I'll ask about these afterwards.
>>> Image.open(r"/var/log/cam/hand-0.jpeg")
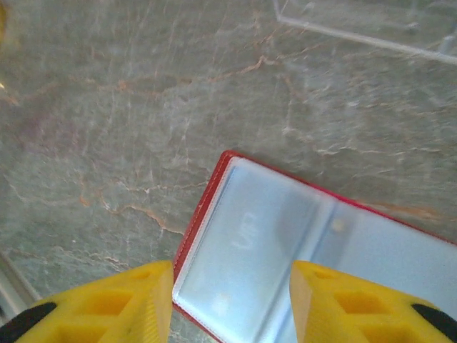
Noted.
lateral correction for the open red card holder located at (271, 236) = 22 mm right
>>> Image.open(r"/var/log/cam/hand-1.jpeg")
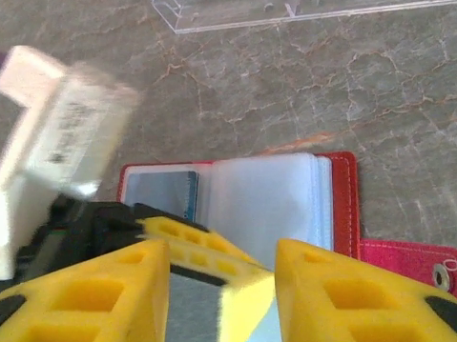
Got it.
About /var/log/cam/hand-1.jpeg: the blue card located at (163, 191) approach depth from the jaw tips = 121 mm
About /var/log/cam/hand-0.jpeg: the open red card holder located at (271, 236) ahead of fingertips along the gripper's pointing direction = 54 mm
